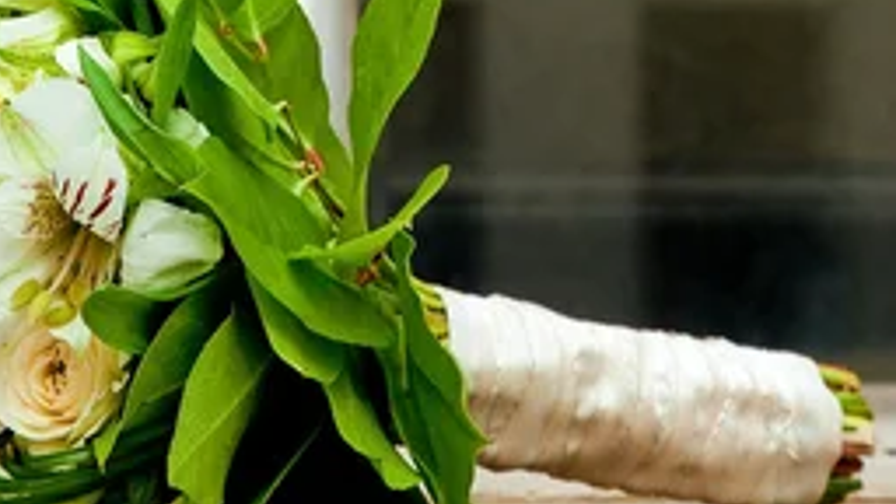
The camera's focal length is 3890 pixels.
A ruler laid along the white ribbon wrap would read about 11 cm.
Side to side, the width of the white ribbon wrap is about 5 cm.
The segment joining the white lily flower at pixel x=33, y=208 and the white ribbon wrap at pixel x=645, y=407 has a length of 21 cm.
